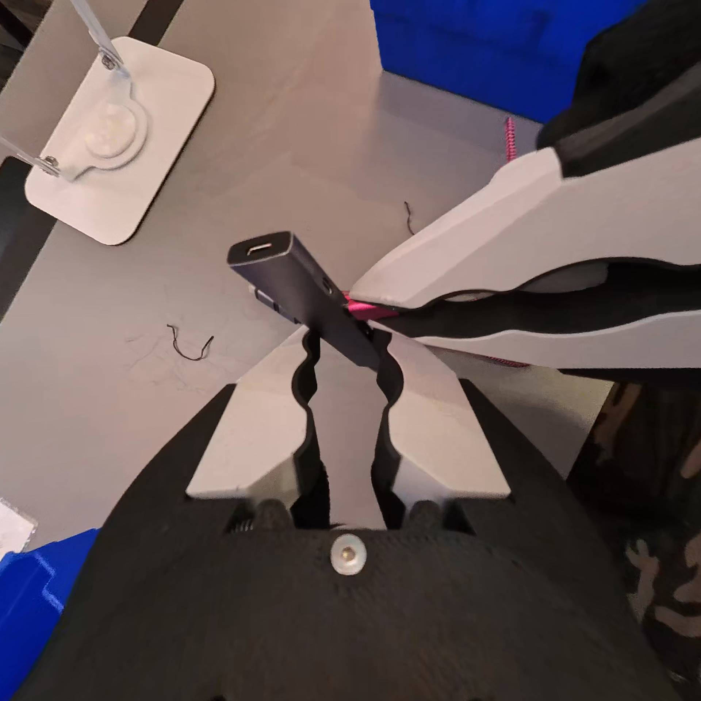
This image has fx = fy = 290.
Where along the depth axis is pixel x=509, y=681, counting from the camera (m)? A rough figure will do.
About 0.04m from the camera.
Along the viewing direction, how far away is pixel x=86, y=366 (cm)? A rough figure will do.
Close to 31cm.
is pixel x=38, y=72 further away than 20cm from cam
yep
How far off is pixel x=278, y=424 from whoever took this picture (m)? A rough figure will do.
About 0.08m.
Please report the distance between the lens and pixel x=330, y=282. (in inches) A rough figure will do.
4in, roughly.
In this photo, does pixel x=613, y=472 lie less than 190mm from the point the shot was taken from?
nope
